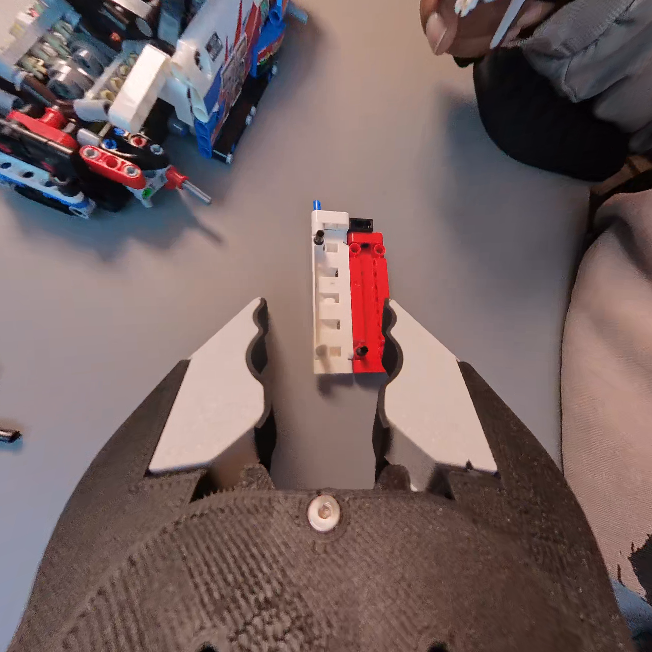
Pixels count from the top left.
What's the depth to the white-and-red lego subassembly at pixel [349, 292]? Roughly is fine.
17 centimetres
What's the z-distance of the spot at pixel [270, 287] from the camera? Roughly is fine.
16 centimetres
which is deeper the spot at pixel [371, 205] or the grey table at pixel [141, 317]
the spot at pixel [371, 205]
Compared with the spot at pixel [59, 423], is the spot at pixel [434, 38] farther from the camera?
yes
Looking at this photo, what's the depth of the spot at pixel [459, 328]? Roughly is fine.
20 centimetres
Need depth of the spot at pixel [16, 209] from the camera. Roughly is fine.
13 centimetres
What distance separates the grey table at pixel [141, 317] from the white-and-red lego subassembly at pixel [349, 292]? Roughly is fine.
11 centimetres
